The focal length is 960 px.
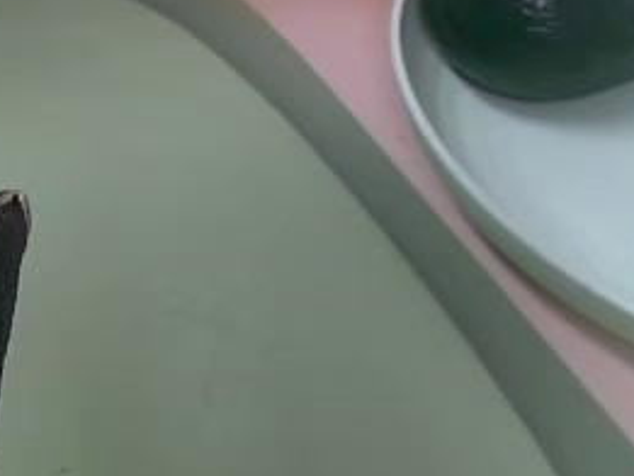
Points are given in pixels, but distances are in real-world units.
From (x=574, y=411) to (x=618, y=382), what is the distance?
0.01 metres

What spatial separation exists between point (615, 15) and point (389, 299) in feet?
0.31

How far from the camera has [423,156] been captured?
0.24 m

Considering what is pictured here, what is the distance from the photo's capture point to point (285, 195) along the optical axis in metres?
0.24

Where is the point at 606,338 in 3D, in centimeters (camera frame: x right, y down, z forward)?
(6.2, 2.1, 21.1)

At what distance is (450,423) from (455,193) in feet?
0.18

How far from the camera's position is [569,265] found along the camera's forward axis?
0.21 m

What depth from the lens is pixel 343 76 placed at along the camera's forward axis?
264 millimetres

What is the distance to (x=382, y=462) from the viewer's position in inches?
7.59

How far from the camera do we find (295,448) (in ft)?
0.63

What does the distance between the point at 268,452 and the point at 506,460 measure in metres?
0.05

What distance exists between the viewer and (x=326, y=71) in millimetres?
265

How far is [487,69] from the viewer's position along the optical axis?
9.90 inches

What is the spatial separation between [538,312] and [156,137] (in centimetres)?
10.5

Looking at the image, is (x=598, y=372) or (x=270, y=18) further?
(x=270, y=18)

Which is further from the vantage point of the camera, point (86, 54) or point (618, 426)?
point (86, 54)

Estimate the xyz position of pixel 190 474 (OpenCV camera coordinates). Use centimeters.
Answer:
(-2.4, 4.5, 18.6)

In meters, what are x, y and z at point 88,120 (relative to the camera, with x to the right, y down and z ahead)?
(-0.060, -0.031, 0.248)

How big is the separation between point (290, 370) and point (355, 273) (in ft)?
0.10

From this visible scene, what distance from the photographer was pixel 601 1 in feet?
0.79
